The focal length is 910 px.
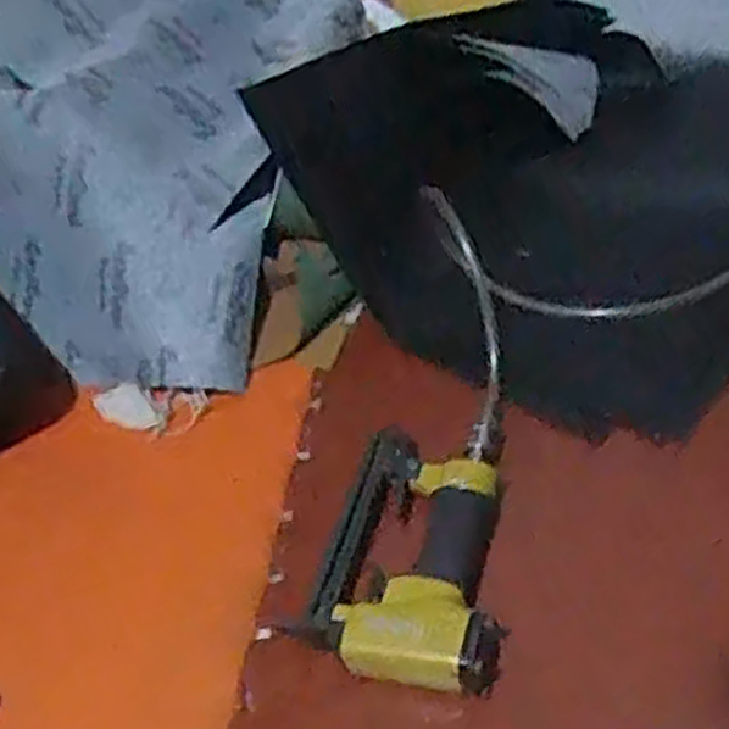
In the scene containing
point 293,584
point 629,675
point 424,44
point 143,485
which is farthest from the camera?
point 424,44

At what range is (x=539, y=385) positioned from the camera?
70.5 centimetres

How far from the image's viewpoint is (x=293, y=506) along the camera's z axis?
2.266 ft

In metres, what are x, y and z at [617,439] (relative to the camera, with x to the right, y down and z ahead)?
(0.197, 0.058, 0.694)

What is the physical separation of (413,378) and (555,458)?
0.505 ft

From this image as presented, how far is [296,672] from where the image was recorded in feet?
1.921

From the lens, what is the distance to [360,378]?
0.788m

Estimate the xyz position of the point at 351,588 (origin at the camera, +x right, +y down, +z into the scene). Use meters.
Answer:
(-0.009, 0.149, 0.592)

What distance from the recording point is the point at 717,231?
3.185ft

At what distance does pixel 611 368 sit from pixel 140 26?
1.711 ft

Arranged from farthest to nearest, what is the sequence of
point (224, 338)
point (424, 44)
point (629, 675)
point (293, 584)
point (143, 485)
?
point (424, 44) → point (224, 338) → point (143, 485) → point (293, 584) → point (629, 675)

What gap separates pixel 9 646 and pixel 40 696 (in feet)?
0.147

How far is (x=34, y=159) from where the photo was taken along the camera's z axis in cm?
83.2

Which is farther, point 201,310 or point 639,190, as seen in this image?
point 639,190

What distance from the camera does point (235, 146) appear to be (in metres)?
0.830

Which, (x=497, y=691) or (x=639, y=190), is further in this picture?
(x=639, y=190)

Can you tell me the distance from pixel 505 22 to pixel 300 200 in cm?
27.0

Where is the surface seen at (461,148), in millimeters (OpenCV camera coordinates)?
(94, -196, 897)

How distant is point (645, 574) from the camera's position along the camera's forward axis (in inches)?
24.29

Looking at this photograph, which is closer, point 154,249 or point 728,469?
point 728,469

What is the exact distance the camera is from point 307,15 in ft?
2.936

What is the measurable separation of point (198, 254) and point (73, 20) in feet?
0.832

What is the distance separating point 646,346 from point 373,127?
310mm
